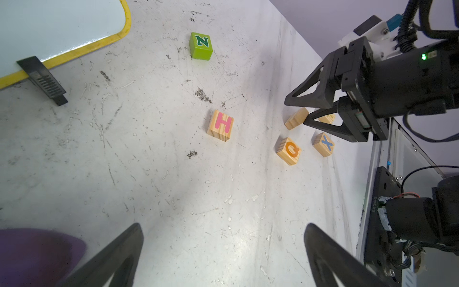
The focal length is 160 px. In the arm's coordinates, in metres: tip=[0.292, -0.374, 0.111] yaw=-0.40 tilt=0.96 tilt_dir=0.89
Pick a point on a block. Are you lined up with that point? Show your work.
Block: pixel (201, 50)
Spot straight below the gripper: (193, 227)
Gap right in the picture ≈ -0.013 m, after correcting for the viewing angle (in raw pixels, the point is right of the landing spot)
Gap up in the picture ≈ 0.221 m
Picture right, in the arm's axes = (cos(yaw), sin(yaw)) = (cos(-0.40), sin(-0.40)) = (0.921, -0.389)
Picture up, in the arm's axes = (-sin(yaw), cos(yaw)) = (0.389, 0.921)
Move = gap right × picture right + gap up × picture up = -0.013 × (0.921, -0.389) + 0.221 × (0.389, 0.921) = (0.074, 0.209) m
New position = tip + move = (0.292, -0.374) + (0.074, 0.209) = (0.366, -0.165) m
Length of the move = √(0.074² + 0.209²) = 0.222 m
Lined up (within 0.02 m)? 0.222 ≥ 0.02, so no
